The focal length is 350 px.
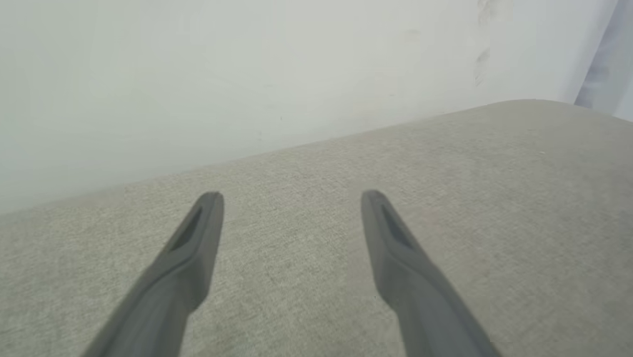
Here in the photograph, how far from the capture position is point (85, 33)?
1.098 ft

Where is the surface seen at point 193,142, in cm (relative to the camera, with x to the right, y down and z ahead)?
(-16.0, -4.8, 44.9)

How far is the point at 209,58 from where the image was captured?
1.347 feet

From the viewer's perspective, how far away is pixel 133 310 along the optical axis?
62 millimetres

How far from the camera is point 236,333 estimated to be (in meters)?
0.15

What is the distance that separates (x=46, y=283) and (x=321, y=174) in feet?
0.63

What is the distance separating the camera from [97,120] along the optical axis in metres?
0.38

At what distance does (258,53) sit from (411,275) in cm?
41.7

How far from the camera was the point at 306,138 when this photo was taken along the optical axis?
1.777ft

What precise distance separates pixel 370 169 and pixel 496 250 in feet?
0.38

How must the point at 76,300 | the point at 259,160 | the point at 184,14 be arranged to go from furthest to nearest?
the point at 184,14
the point at 259,160
the point at 76,300

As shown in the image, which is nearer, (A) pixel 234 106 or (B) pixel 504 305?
(B) pixel 504 305

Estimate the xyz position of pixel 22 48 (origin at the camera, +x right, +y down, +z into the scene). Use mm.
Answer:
(-281, -124, 313)

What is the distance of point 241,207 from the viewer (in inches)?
9.45

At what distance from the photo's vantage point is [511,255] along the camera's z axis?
0.675 ft

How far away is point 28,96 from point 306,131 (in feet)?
1.12

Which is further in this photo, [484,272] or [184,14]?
[184,14]

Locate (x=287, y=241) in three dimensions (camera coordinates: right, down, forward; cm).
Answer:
(-1.7, 3.7, 20.8)

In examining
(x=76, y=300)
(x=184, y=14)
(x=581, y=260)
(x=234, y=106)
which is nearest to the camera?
(x=76, y=300)

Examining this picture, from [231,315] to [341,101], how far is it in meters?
0.43

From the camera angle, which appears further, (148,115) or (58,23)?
(148,115)

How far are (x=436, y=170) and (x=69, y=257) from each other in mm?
266

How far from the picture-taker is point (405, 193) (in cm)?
26.0
